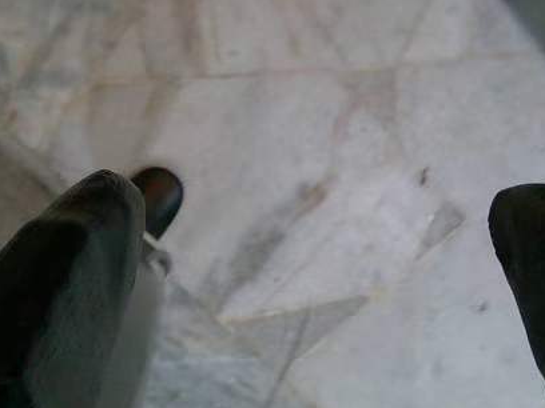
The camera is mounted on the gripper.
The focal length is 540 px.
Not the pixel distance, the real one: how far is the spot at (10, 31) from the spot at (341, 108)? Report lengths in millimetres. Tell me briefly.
About 389 mm.
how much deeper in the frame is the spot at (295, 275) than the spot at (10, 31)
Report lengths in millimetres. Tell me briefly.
Looks like 95 mm.
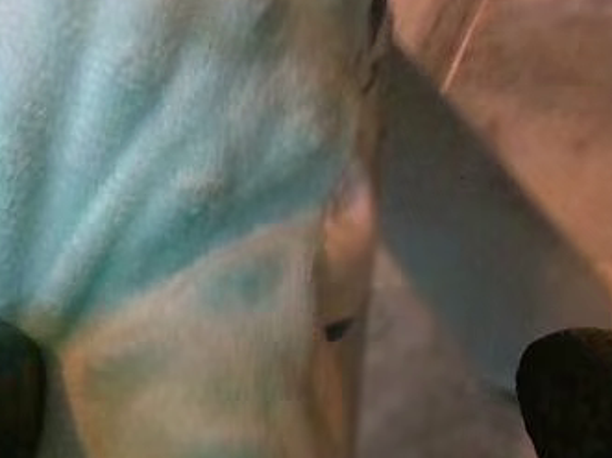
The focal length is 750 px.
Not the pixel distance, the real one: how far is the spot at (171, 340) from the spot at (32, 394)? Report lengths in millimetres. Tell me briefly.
About 19 mm.
